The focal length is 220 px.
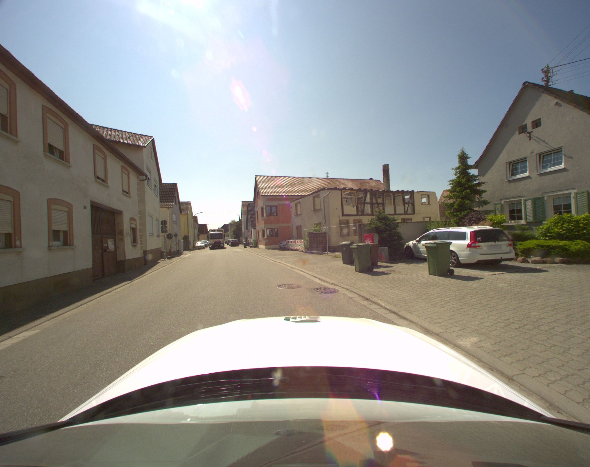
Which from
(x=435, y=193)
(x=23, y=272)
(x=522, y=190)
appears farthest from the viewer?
(x=435, y=193)

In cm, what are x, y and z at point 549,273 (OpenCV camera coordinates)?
(720, 118, 636)

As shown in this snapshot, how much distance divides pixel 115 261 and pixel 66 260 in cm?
458

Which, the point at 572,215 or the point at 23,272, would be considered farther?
the point at 572,215

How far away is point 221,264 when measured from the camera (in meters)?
13.0

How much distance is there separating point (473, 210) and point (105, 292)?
17.6 metres

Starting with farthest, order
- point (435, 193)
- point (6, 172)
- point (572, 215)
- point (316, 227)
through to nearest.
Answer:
point (435, 193) > point (316, 227) > point (572, 215) > point (6, 172)

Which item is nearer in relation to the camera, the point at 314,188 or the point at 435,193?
the point at 435,193

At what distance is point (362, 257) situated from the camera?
8456 mm

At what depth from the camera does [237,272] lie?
30.8 feet

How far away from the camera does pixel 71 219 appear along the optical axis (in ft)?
24.9

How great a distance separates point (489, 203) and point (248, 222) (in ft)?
120

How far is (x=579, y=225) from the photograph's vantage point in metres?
8.63

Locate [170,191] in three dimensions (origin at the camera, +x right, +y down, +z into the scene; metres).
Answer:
(-17.04, -5.27, 29.27)

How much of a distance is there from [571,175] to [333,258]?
1164 centimetres

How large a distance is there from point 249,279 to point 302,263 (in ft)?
16.1

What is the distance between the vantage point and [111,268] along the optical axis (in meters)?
10.9

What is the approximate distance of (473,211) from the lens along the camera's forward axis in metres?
12.8

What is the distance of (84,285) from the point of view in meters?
8.11

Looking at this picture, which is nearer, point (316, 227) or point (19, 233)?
point (19, 233)

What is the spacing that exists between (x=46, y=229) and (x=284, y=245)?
68.1 feet

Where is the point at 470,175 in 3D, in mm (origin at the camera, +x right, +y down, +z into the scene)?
(9911, -3258, 12760)

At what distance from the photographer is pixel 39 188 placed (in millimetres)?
6247
